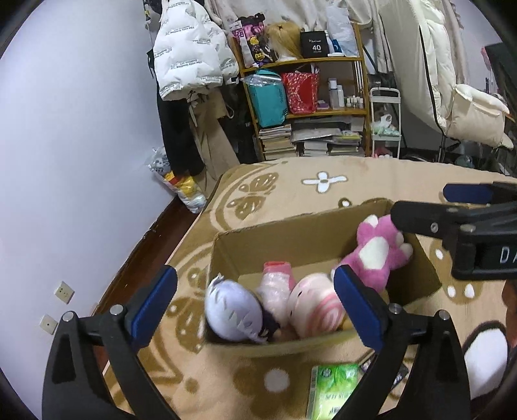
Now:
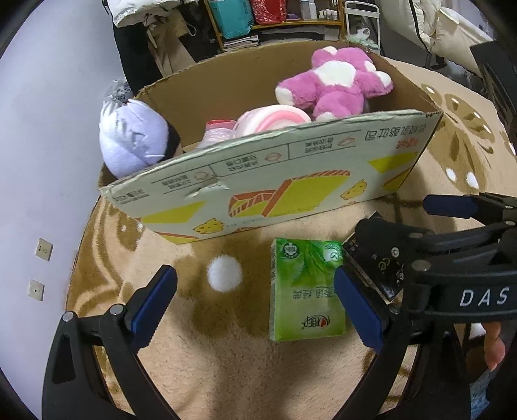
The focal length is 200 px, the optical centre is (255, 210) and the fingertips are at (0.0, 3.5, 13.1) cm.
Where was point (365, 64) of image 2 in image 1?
[397, 237]
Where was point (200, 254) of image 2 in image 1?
[257, 366]
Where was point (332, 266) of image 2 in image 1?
[350, 380]
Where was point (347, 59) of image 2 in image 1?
[384, 234]
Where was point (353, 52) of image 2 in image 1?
[388, 223]
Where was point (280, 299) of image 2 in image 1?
[317, 400]
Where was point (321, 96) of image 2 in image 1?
[361, 280]
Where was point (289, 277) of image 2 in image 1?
[324, 388]
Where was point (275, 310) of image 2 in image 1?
[313, 405]
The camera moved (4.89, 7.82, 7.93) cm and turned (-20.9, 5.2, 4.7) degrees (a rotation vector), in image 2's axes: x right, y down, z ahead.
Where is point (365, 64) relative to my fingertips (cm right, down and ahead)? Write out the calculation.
In image 1: (397, 237)
Lens distortion: too large to triangulate
Estimated depth ≈ 12.2 cm
Right of the camera ≈ 9.9 cm
Down from the camera ≈ -13.1 cm
Offset = (right, down, depth) − fingertips = (9.9, -13.1, 12.2) − (0.0, 3.5, 13.1) = (9.9, -16.6, -0.9) cm
Between the fingers? no
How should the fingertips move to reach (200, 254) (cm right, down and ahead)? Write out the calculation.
In image 1: (257, 366)
Lens distortion: too large to triangulate
Estimated depth ≈ 18.5 cm
Right of the camera ≈ -5.4 cm
Down from the camera ≈ 4.2 cm
Offset = (right, down, depth) − fingertips = (-5.4, 4.2, 18.5) − (0.0, 3.5, 13.1) = (-5.4, 0.7, 5.4) cm
Between the fingers? no
